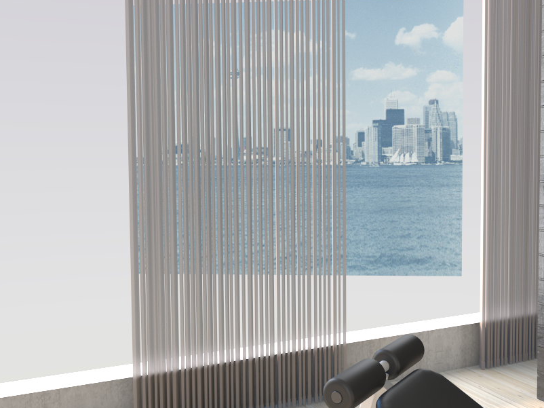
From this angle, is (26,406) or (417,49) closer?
(26,406)

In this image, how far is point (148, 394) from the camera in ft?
9.33

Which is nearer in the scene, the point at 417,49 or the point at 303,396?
the point at 303,396

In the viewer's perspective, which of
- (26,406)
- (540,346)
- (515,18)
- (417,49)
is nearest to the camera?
(26,406)

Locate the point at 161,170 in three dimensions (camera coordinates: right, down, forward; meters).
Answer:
(-0.50, -0.15, 2.76)

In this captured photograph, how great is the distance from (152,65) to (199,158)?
1.53ft

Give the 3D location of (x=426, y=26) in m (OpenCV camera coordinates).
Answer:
(8.12, -9.31, 31.07)

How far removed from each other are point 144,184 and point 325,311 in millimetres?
1129

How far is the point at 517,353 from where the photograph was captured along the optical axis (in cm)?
365

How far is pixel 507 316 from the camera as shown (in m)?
3.60

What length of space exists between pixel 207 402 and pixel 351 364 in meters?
0.84

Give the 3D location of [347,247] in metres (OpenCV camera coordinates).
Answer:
(4.08, 2.34, 32.38)

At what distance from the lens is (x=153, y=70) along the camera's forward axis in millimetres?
2687

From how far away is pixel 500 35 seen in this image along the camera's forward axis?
3.47 meters

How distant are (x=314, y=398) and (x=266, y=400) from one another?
281 millimetres

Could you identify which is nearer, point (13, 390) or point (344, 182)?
point (13, 390)

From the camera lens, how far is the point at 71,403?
2.71 m

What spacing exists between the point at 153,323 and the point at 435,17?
31.4 meters

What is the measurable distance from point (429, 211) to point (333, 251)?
2971 cm

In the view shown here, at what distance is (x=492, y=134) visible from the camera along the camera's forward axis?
3496mm

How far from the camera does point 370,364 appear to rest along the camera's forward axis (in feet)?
4.85

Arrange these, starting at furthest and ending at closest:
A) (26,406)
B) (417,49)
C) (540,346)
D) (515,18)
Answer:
(417,49) > (515,18) > (540,346) > (26,406)

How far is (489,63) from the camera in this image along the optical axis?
3.45 metres
